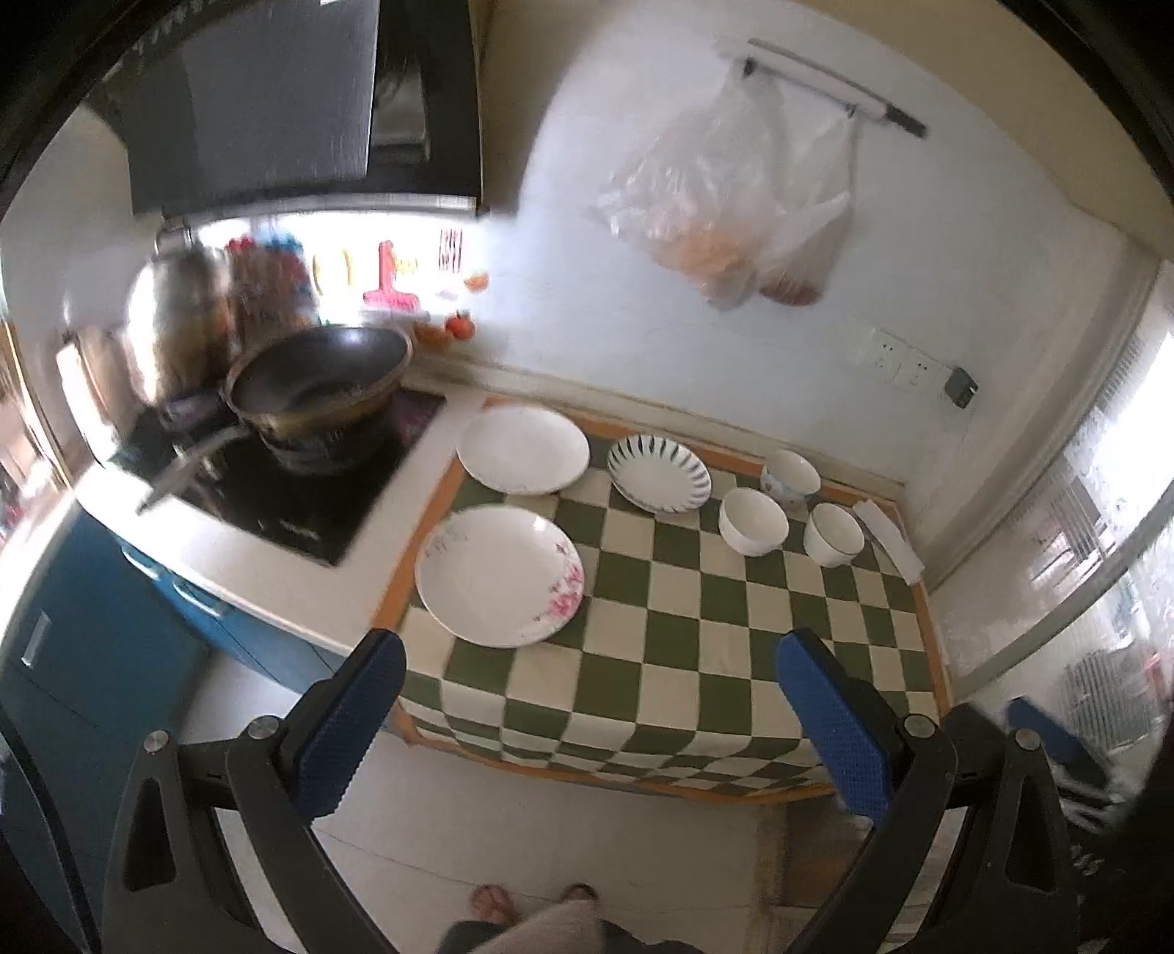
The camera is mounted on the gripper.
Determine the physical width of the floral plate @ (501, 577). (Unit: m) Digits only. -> 0.216
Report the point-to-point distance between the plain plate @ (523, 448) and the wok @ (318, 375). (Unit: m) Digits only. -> 0.393
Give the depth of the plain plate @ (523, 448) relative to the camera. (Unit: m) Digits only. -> 0.745
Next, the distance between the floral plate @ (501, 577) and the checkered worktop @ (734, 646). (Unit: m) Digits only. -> 0.329
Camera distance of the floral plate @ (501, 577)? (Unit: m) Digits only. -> 0.575
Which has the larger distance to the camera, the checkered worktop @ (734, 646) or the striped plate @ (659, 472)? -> striped plate
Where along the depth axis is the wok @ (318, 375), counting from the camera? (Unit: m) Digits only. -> 0.655
